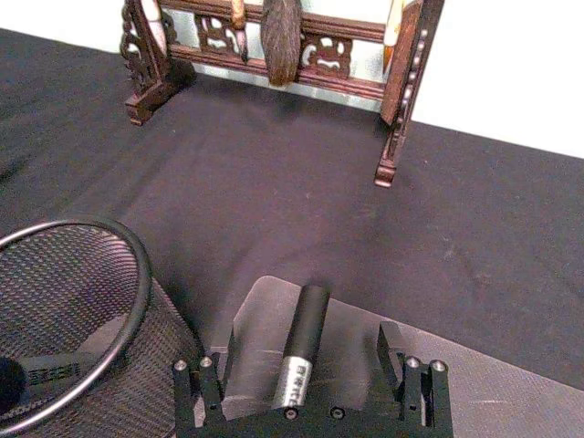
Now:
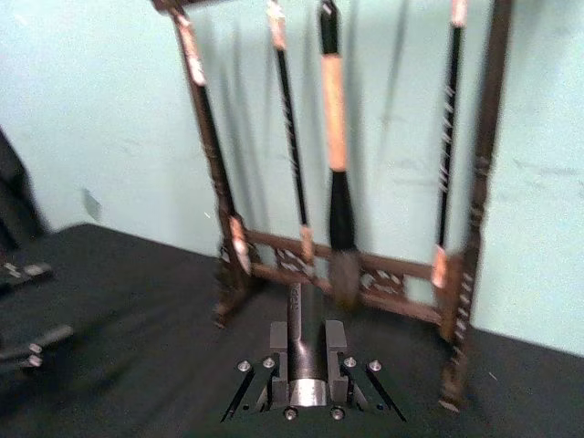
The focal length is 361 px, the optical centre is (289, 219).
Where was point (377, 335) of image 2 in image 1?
[314, 127]
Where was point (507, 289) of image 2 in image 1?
[457, 68]
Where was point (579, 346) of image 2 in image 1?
[510, 130]
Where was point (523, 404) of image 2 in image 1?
[451, 179]
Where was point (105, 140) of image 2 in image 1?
out of view
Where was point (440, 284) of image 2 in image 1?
[392, 42]
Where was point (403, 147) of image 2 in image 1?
out of view
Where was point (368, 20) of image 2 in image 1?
out of view
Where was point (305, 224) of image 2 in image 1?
out of view
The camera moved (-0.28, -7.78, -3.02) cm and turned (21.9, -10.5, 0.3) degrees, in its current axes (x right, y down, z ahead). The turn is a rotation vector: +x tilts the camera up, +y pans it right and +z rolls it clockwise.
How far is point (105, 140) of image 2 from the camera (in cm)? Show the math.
Match in image 1: out of view, so can't triangulate
Estimated depth ≈ 57.6 cm
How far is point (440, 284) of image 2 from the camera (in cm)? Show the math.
Match in image 1: (392, 42)
Lens distortion: small
With the camera's turn undone = (392, 42) rotated by (-21.9, 10.5, -0.3) degrees = (453, 186)
Disparity in y = 186 - 284 = -98 px
Pixels from centre = 186 - 219 = -33 px
Depth = (focal length · move down - pixels from centre · move ahead) / disparity = (361 · (-7.78) - (-33) · (-3.02)) / (-98) = (-2808.58 - 99.66) / (-98) = -2908.24 / (-98) = 29.7 cm
